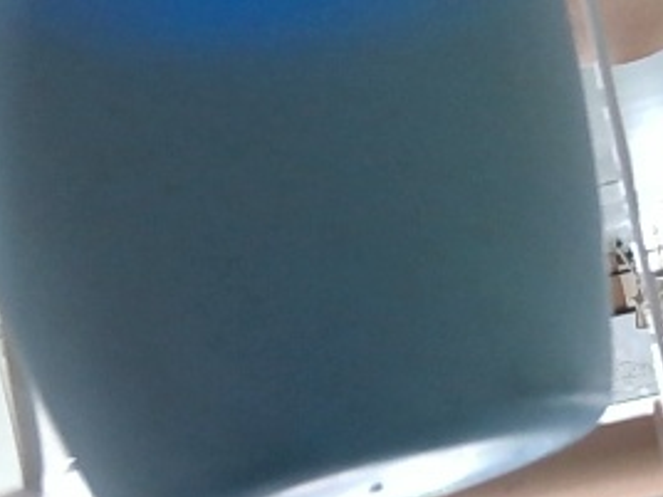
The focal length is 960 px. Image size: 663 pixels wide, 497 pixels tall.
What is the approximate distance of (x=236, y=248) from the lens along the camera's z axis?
9.2 cm

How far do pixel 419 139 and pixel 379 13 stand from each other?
13 millimetres

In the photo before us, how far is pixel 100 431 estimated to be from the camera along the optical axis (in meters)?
0.098

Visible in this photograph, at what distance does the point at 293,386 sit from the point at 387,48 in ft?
0.112

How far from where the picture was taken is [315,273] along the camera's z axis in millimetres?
92

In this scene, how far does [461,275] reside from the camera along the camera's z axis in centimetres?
9.5

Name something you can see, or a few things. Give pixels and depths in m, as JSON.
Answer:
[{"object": "cup", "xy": [231, 132], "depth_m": 0.093}]

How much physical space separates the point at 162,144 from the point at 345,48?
2.0cm

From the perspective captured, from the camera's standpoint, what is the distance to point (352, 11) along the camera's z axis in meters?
0.096

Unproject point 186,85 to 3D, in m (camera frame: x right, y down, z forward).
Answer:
(-0.013, -0.015, 0.093)

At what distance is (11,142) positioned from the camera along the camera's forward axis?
98 millimetres

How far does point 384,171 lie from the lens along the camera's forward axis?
9.4 centimetres

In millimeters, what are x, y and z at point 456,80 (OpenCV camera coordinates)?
(13, -17, 99)

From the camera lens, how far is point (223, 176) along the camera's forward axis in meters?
0.092
